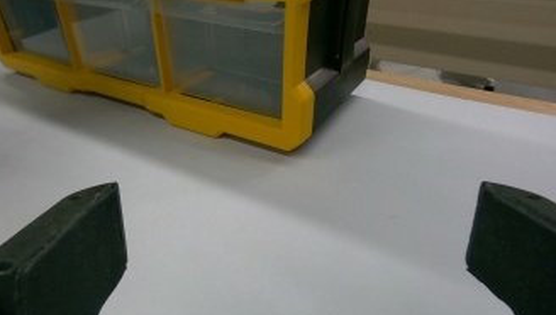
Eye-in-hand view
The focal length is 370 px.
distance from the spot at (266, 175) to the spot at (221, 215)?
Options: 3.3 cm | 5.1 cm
5.1 cm
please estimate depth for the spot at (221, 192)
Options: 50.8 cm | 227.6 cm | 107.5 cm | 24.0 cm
24.0 cm
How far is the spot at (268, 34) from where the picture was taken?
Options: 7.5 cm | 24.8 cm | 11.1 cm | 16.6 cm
24.8 cm
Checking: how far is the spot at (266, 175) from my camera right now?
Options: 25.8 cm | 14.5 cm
25.8 cm
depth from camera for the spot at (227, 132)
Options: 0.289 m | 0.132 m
0.289 m
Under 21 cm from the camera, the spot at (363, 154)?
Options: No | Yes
No
